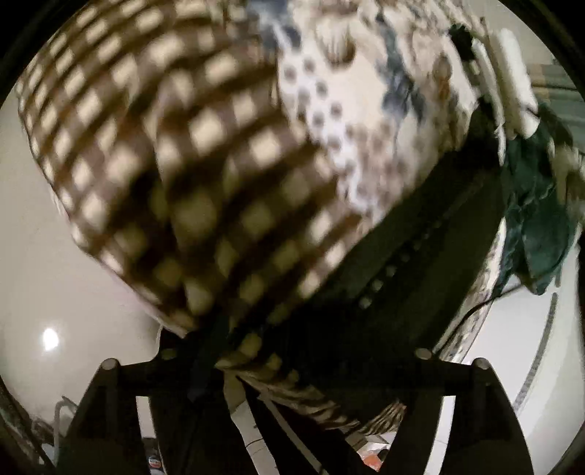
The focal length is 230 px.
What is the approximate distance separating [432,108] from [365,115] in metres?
0.128

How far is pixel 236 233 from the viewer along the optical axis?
0.382 feet

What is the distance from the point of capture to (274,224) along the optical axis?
0.126 metres

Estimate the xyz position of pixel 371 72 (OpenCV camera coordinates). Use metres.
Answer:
(0.065, -0.150, 0.138)

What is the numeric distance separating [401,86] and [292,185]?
0.533 ft

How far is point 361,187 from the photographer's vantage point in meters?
0.152

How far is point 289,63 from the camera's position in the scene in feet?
0.350

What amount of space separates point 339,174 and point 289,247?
6.0 cm

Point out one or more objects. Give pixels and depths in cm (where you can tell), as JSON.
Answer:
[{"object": "flowered bed cover", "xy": [350, 121], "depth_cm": 14.0}, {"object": "dark green cloth", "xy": [538, 219]}, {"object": "pale floor", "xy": [48, 292]}]

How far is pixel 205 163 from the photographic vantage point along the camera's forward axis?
3.98 inches

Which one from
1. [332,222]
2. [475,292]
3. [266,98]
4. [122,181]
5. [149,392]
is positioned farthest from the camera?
[475,292]

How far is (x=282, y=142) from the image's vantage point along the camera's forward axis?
11.8cm

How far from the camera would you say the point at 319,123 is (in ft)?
0.421

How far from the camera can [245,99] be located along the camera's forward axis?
102mm

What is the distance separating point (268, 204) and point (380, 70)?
163 millimetres

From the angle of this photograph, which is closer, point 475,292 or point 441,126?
point 441,126

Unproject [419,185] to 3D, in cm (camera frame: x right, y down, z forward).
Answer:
(12.0, -6.1, 18.8)

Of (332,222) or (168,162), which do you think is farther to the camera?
(332,222)
